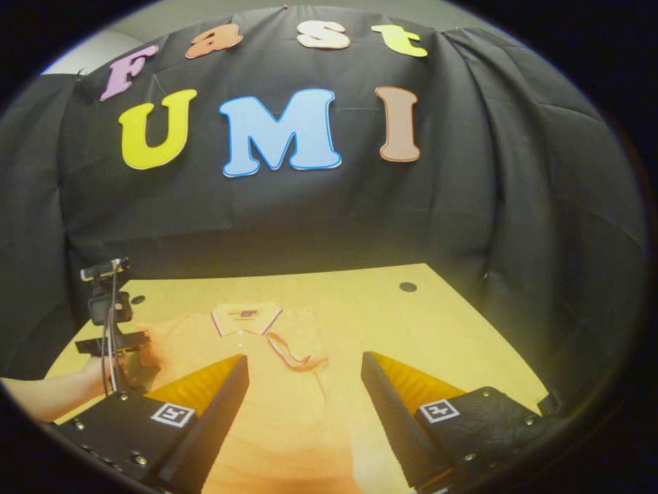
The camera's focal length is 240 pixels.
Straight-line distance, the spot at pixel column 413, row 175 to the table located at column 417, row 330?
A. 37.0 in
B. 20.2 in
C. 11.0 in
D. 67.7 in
B
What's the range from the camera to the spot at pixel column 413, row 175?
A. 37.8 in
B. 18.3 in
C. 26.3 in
C
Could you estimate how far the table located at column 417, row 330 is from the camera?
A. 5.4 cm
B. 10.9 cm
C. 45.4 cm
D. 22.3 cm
C
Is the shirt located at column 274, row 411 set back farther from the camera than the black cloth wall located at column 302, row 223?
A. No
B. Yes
A
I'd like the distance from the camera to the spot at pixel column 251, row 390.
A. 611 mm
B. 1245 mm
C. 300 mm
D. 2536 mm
C
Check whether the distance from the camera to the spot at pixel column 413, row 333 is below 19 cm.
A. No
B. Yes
A
